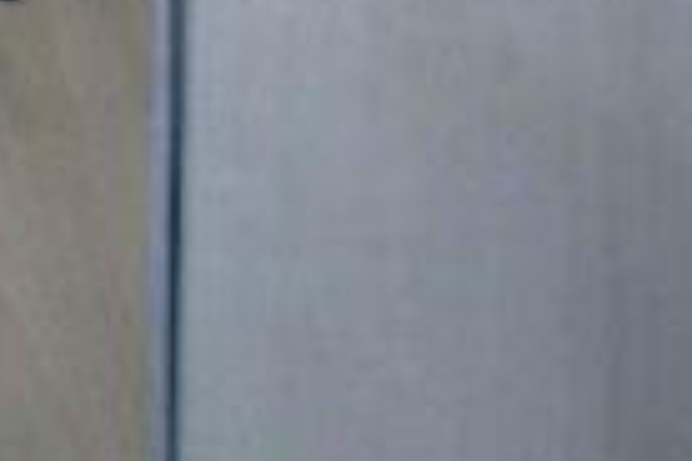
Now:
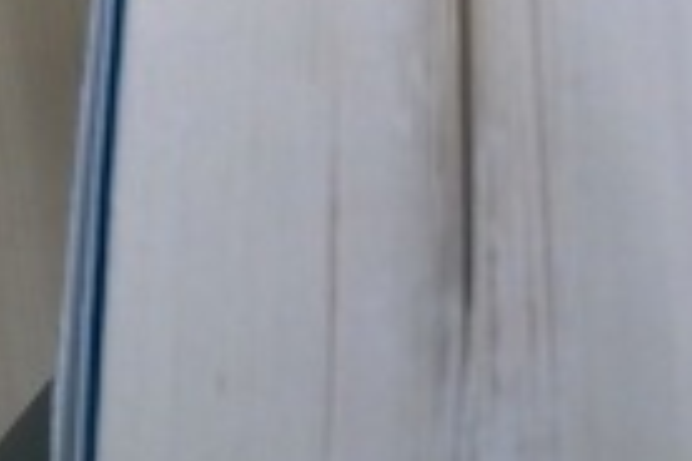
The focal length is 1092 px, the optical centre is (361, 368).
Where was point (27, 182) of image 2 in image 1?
out of view
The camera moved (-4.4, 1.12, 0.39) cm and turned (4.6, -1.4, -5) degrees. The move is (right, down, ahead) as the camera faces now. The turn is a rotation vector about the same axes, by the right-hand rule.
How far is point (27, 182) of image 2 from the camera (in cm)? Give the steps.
Same point in image 1: out of view, so can't triangulate
Depth by eye ≈ 30.7 cm
